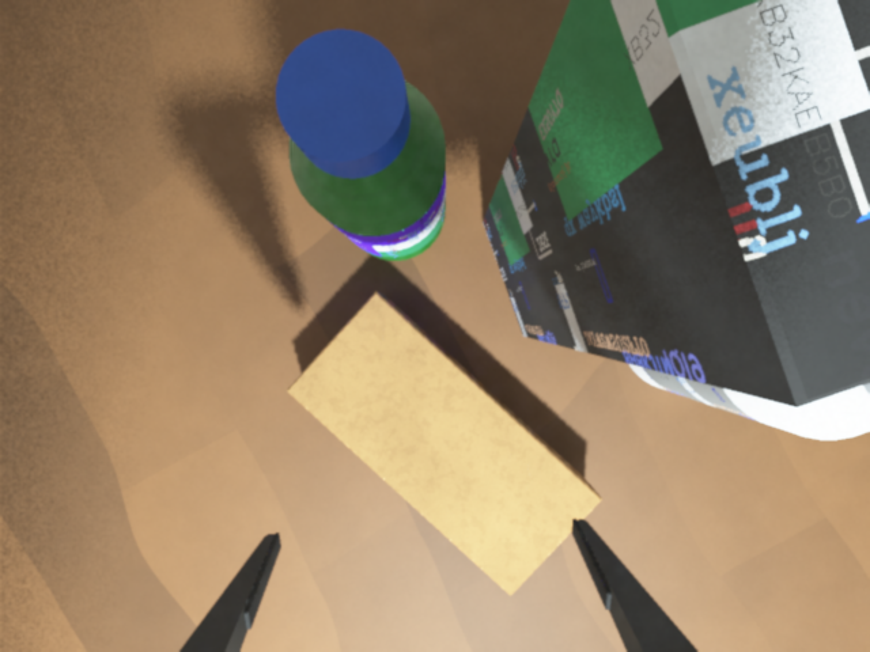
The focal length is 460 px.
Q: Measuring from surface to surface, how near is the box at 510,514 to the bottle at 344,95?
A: 1.6 cm
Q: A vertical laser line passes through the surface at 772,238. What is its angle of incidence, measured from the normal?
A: 0°
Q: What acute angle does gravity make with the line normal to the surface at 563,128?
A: 90°
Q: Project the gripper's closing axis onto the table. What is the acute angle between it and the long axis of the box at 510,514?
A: 44°
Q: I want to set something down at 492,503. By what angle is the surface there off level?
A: 0°
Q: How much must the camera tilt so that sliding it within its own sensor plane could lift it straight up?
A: 88°
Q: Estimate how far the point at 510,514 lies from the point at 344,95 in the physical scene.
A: 17.0 cm
